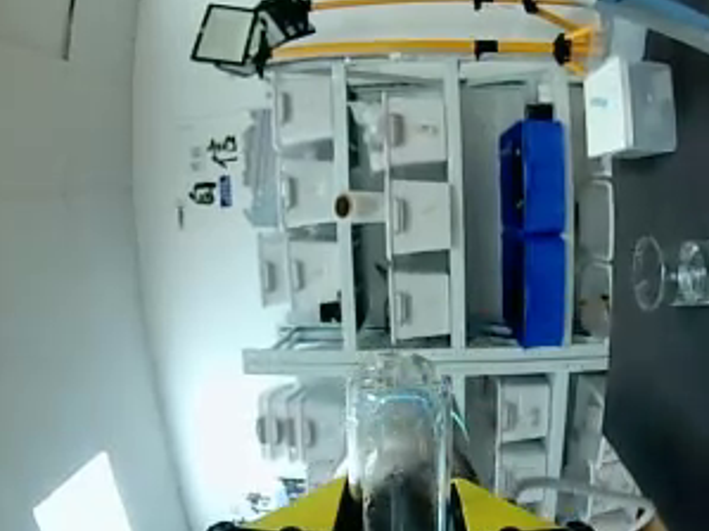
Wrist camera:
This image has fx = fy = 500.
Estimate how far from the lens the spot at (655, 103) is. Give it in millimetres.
about 442 mm

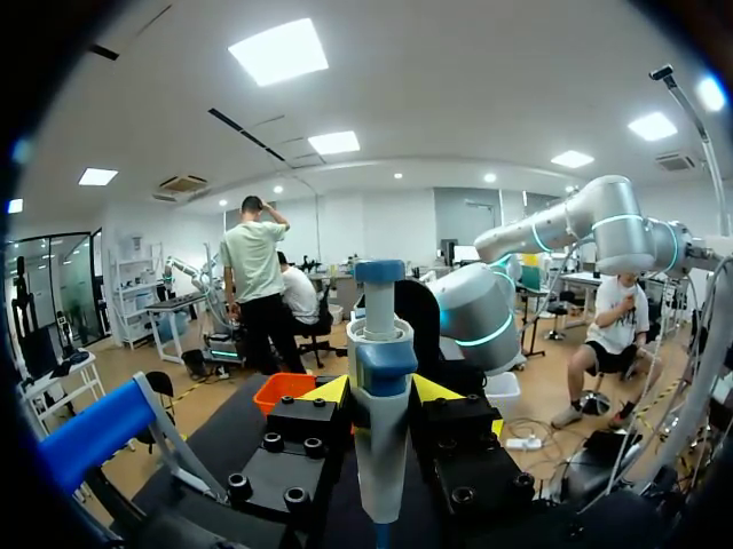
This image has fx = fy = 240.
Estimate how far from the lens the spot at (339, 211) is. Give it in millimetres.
about 5102 mm

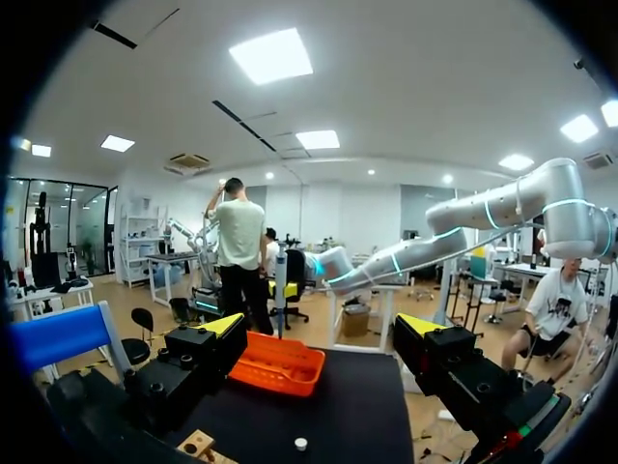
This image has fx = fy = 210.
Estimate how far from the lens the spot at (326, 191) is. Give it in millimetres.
about 5223 mm

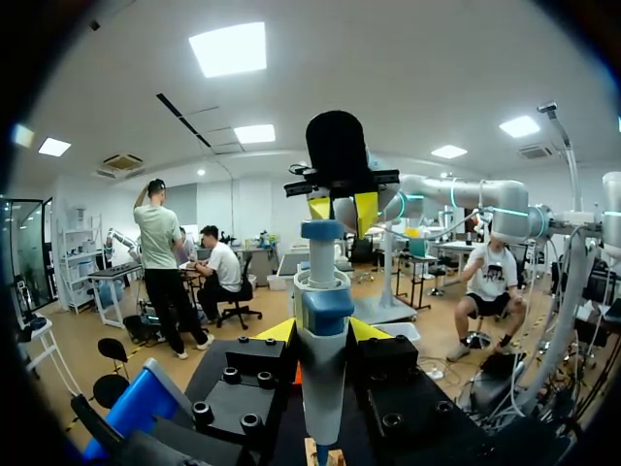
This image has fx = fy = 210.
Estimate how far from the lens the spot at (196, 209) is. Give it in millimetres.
about 4823 mm

